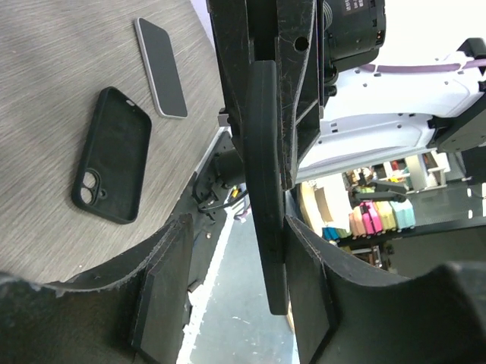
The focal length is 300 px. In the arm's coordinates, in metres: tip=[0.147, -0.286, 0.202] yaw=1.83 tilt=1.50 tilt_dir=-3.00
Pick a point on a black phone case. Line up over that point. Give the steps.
Black phone case: at (115, 151)
Spot straight below the gripper: (25, 272)
Error right in the image: about 0.041 m
Error up in the image: about 0.144 m
Image right, in the arm's axes = (cos(yaw), sin(yaw)) = (cos(1.83), sin(1.83)) = (-0.256, 0.967)
Image up, in the arm's axes = (-sin(yaw), cos(yaw)) = (-0.967, -0.256)
Move = error right * image right + error up * image up = 0.041 * (-0.256, 0.967) + 0.144 * (-0.967, -0.256) = (-0.150, 0.003) m
New position = tip + move = (0.147, -0.286) + (-0.150, 0.003) = (-0.003, -0.283) m
Length of the move = sqrt((-0.150)^2 + 0.003^2) = 0.150 m
Lined up already (within 0.02 m)? 0.150 >= 0.02, so no
